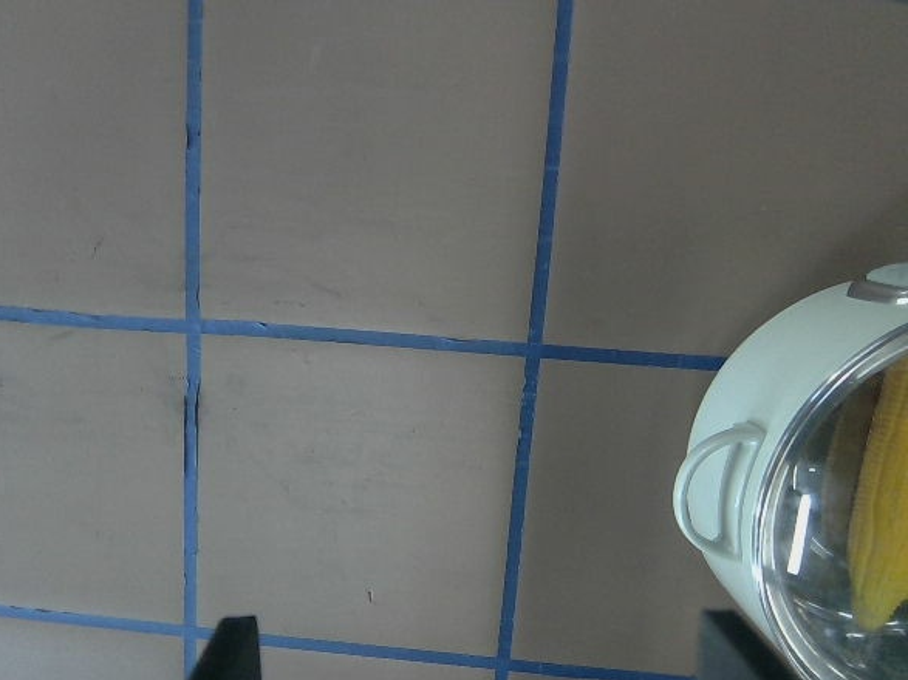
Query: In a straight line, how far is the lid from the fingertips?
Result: approx 14.5in
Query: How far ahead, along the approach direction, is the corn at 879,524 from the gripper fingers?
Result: 10.0in from the fingertips.
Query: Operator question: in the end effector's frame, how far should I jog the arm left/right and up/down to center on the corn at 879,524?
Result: It's 10.2in right and 2.3in down in the gripper's frame.
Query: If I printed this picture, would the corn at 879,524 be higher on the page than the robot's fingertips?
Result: Yes.
